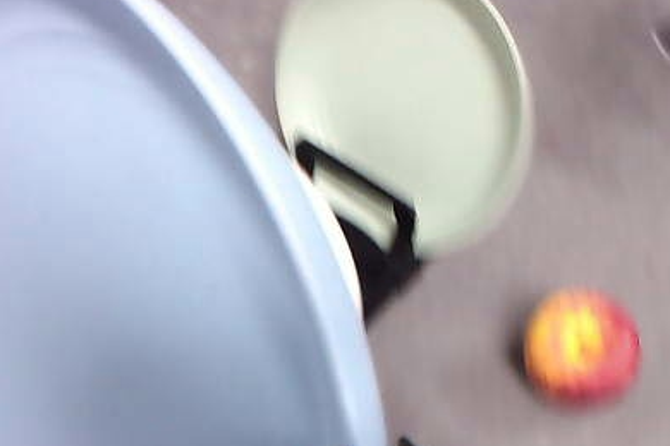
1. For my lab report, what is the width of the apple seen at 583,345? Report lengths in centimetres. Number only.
7.1
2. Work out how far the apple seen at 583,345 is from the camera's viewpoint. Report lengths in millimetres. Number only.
478
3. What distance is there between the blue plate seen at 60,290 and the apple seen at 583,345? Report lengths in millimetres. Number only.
366
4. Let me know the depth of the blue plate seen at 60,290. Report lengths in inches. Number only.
6.7
